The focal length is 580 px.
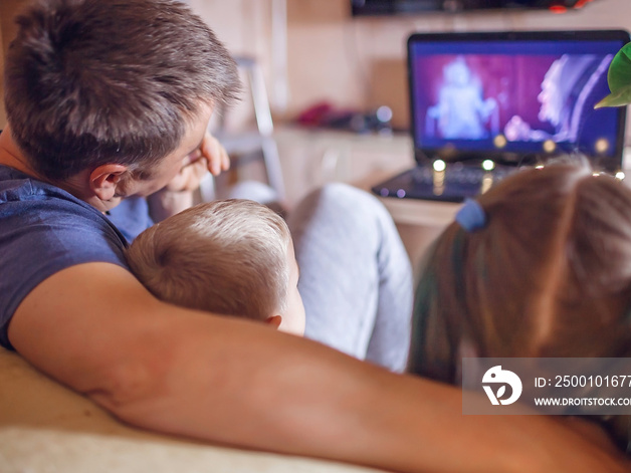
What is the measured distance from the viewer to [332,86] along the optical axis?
9.44 ft

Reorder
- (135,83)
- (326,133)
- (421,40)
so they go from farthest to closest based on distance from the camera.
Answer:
(326,133), (421,40), (135,83)

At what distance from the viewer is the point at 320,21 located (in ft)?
9.26

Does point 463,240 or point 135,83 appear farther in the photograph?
point 135,83

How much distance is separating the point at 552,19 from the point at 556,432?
222cm

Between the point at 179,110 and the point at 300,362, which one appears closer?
the point at 300,362

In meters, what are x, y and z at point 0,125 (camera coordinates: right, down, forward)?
(-1.36, -0.48, 2.47)

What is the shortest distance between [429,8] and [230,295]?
214cm

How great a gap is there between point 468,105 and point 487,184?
0.27 m

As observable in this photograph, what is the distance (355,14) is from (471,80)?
1243 millimetres

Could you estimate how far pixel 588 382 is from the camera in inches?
18.8

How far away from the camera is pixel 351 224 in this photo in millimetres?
1048

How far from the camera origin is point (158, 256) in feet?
1.98

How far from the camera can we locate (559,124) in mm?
1385

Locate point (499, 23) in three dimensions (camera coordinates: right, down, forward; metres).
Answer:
(0.76, -0.88, 2.40)

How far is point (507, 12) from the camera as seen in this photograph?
7.69 ft

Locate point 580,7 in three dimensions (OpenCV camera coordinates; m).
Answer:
(0.97, -0.84, 2.15)

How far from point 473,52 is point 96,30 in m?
1.09

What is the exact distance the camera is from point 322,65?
2870 millimetres

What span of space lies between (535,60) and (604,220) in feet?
3.45

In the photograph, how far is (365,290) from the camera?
1024mm

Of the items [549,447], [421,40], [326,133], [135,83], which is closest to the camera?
[549,447]

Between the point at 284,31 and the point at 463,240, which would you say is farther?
the point at 284,31
